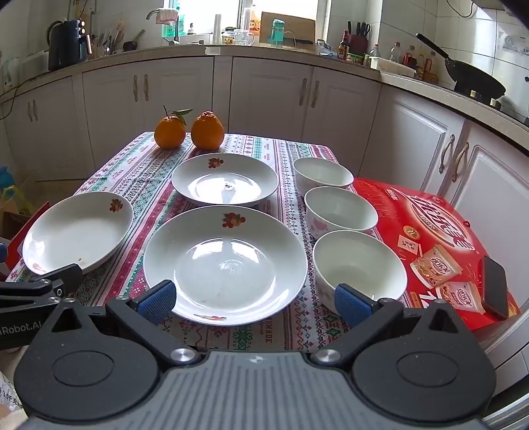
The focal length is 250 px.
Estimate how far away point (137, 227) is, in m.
0.330
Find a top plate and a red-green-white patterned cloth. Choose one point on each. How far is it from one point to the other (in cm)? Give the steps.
Top plate: pixel (217, 178), depth ≈ 45.3 cm
Red-green-white patterned cloth: pixel (138, 173), depth ≈ 45.1 cm
Offset across the image ≈ 16.7 cm
Depth offset = 45.3 - 45.1 = 0.2 cm
Distance = sqrt(offset across the image^2 + depth offset^2) = sqrt(16.7^2 + 0.2^2) = 16.7 cm
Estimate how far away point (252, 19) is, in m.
1.127
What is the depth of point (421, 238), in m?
0.395
